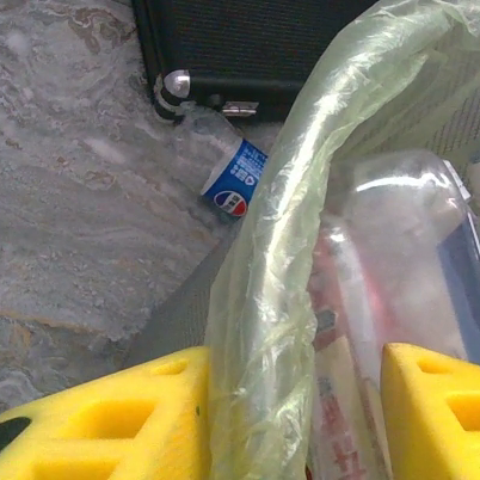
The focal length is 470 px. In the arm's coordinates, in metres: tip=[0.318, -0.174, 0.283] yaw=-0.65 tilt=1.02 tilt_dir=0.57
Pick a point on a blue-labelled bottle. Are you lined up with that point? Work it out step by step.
Blue-labelled bottle: pixel (231, 176)
Where the gripper would land if lowered straight down: (98, 415)
Error right in the image ≈ 0.057 m
Error up in the image ≈ 0.163 m
Image right, in the arm's axes = (cos(yaw), sin(yaw)) = (cos(-0.65), sin(-0.65)) = (0.796, -0.605)
Image up, in the arm's axes = (-sin(yaw), cos(yaw)) = (0.605, 0.796)
Move = error right · image right + error up · image up = 0.057 · (0.796, -0.605) + 0.163 · (0.605, 0.796) = (0.144, 0.095) m
Goal = tip + move = (0.318, -0.174) + (0.144, 0.095) = (0.462, -0.079) m
Distance to move = √(0.144² + 0.095²) = 0.173 m
Lined up (within 0.02 m)? 0.173 ≥ 0.02, so no
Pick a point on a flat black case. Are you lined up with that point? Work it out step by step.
Flat black case: pixel (253, 4)
Where the gripper would land if lowered straight down: (98, 415)
Error right in the image ≈ 0.059 m
Error up in the image ≈ 0.332 m
Image right, in the arm's axes = (cos(yaw), sin(yaw)) = (cos(-0.65), sin(-0.65)) = (0.796, -0.605)
Image up, in the arm's axes = (-sin(yaw), cos(yaw)) = (0.605, 0.796)
Move = error right · image right + error up · image up = 0.059 · (0.796, -0.605) + 0.332 · (0.605, 0.796) = (0.248, 0.229) m
Goal = tip + move = (0.318, -0.174) + (0.248, 0.229) = (0.566, 0.055) m
Distance to move = √(0.248² + 0.229²) = 0.338 m
Lined up (within 0.02 m)? 0.338 ≥ 0.02, so no
